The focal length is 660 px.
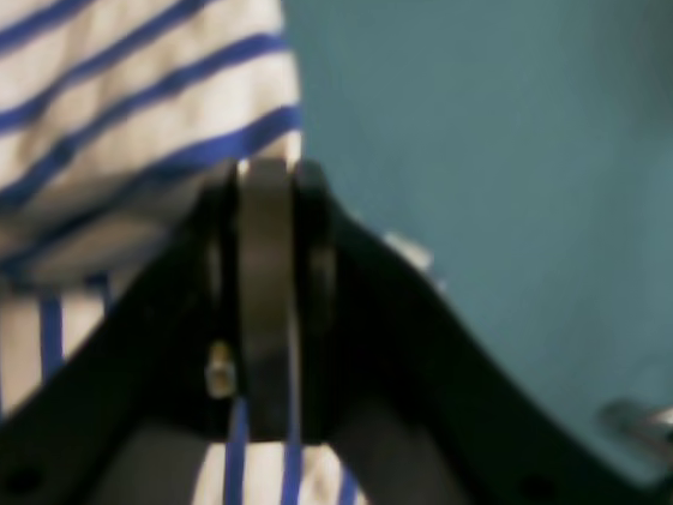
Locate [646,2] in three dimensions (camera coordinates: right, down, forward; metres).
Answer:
(0.085, -0.069, 0.188)

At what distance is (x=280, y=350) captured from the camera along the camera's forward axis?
9.5 cm

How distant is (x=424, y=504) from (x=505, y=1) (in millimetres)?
149

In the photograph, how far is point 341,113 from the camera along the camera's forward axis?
179 mm

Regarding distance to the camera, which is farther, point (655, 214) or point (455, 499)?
point (655, 214)

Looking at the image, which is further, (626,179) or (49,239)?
(626,179)

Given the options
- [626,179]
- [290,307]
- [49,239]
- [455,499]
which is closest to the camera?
[455,499]

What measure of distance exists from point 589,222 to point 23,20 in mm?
166

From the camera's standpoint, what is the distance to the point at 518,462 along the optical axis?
0.061m

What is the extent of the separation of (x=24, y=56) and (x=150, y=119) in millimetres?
35

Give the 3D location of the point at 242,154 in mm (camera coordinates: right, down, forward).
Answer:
(-25, -26, 169)

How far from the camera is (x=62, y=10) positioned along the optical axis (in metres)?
0.158

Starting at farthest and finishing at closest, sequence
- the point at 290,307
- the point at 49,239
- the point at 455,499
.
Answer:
1. the point at 49,239
2. the point at 290,307
3. the point at 455,499

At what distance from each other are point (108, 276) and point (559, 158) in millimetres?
131

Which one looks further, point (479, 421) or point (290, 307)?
point (290, 307)

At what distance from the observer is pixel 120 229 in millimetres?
166

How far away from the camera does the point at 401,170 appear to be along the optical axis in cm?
18.6

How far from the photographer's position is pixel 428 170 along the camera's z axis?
188 mm

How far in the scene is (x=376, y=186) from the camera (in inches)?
7.33

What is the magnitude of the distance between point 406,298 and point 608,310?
147 mm

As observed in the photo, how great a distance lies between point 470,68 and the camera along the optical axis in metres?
0.183

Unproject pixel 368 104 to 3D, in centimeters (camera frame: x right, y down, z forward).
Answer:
(0.8, -4.0, 18.0)

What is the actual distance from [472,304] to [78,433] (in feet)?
0.504
